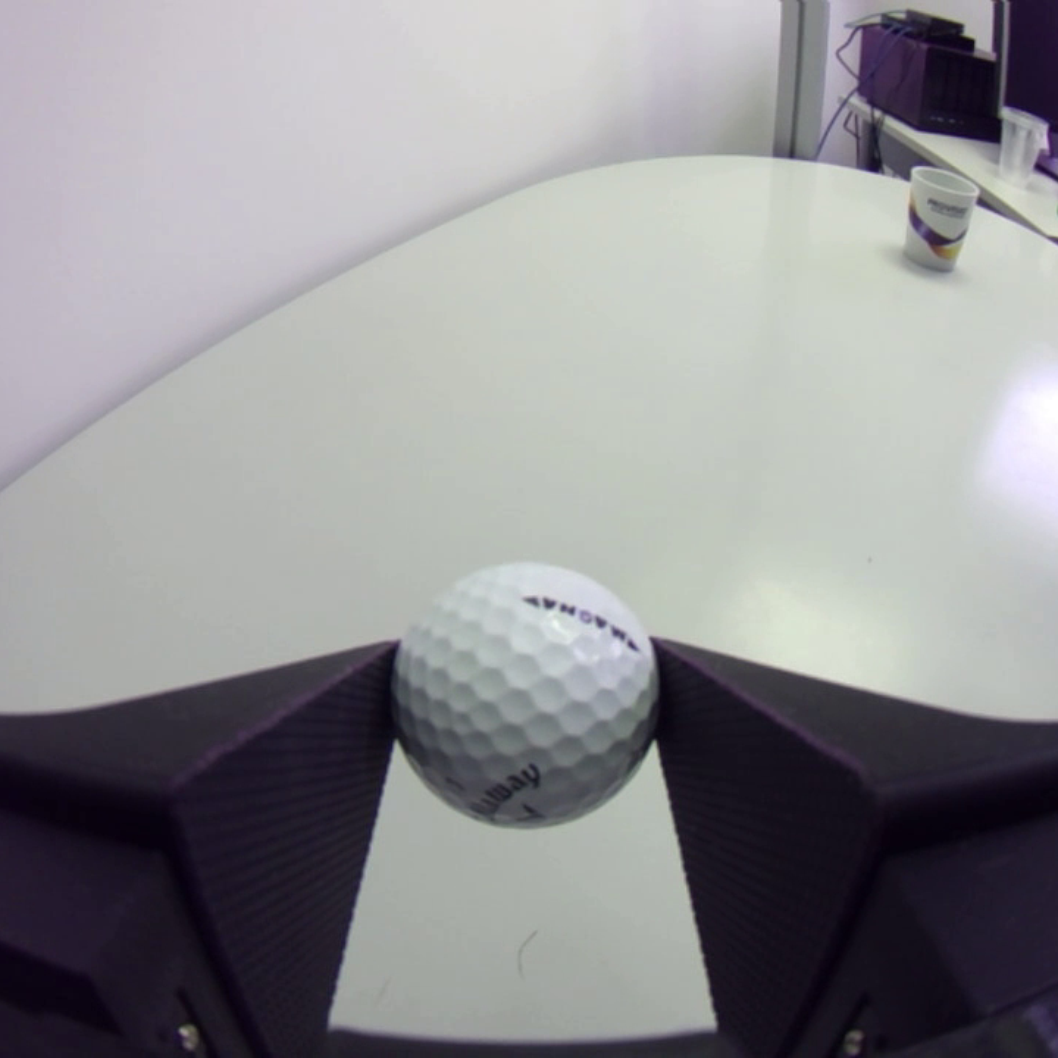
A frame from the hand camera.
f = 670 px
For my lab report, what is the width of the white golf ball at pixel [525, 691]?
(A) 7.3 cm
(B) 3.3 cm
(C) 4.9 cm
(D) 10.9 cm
(C) 4.9 cm
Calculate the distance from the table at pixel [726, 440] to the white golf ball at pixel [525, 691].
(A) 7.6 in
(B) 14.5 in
(B) 14.5 in
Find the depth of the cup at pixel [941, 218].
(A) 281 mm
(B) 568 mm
(B) 568 mm
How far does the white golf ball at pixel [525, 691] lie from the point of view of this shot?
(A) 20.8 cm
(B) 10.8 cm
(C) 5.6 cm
(B) 10.8 cm
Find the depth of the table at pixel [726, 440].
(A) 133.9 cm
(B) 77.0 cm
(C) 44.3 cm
(C) 44.3 cm
